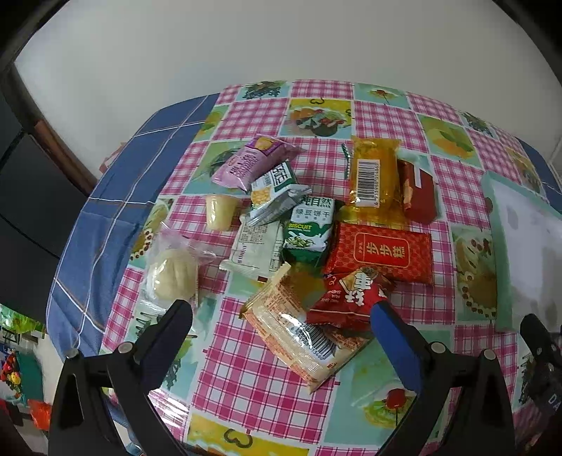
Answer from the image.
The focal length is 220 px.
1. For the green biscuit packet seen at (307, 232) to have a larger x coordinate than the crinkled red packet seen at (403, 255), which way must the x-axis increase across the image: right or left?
Left
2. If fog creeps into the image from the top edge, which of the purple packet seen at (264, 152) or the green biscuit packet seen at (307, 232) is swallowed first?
The purple packet
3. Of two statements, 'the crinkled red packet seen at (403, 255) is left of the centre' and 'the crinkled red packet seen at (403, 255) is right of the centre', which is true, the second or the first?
The second
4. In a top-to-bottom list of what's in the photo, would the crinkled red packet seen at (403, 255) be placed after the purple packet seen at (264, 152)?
Yes
